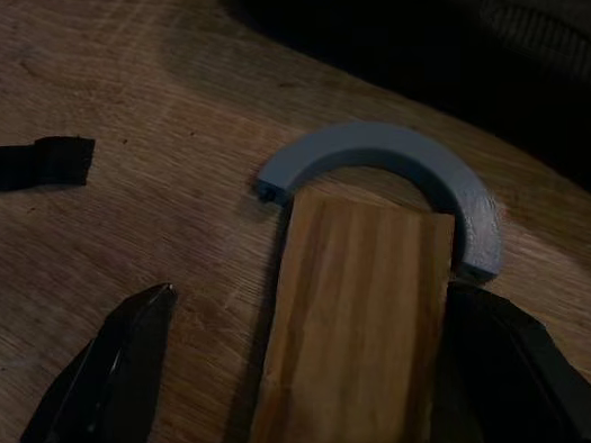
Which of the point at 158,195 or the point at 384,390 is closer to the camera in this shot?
the point at 384,390

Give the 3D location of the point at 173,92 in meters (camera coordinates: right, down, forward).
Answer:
(-0.038, -0.040, 0.143)

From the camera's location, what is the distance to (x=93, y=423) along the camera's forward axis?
2.57 inches

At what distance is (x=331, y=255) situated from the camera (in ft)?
0.363

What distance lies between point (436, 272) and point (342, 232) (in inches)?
0.94

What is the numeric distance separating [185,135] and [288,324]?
2.61 inches

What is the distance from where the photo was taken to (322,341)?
10.0 cm

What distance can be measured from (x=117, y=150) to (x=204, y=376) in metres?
0.070

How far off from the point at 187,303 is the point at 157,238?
0.065ft

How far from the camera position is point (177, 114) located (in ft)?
0.457

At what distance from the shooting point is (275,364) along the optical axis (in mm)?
97

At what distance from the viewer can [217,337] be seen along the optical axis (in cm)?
10.8

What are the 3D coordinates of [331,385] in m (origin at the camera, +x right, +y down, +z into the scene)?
(0.007, 0.034, 0.095)

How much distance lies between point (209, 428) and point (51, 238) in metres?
0.065

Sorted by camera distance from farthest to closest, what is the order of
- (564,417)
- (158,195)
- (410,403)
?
(158,195)
(410,403)
(564,417)

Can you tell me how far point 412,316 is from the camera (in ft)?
0.340

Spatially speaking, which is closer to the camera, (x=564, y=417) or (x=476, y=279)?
(x=564, y=417)

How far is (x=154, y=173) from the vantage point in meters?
0.129

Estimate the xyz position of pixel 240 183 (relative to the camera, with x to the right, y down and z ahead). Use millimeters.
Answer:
(-15, -10, 128)

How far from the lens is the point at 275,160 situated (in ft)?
0.403

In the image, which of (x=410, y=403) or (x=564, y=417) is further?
(x=410, y=403)

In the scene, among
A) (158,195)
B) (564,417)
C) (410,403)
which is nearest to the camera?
(564,417)

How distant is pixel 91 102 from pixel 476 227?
117mm
